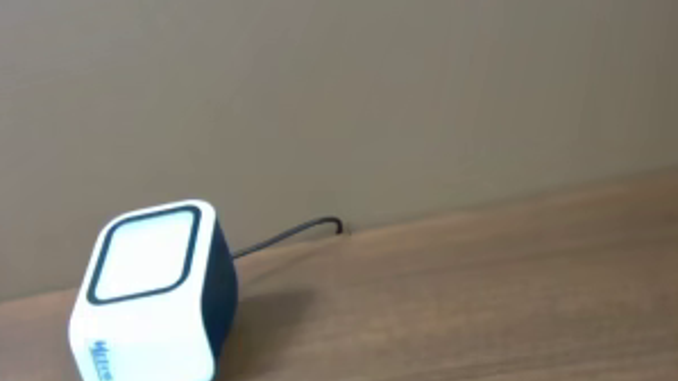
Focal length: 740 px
> Which is closest to the camera between the point at (384, 73) and the point at (667, 327)?
the point at (667, 327)
> Which is closest to the camera between the point at (327, 284) and the point at (14, 305)?
the point at (327, 284)
> Which is closest to the camera between the point at (597, 80) and the point at (105, 298)?
the point at (105, 298)
> What's the distance from my viewpoint to the point at (441, 153)? Use cm. Roughly is fine.
60 cm
> What's the length of the vector from the point at (14, 305) to the point at (667, 327)? Use cm. Roughly is fine.
56 cm
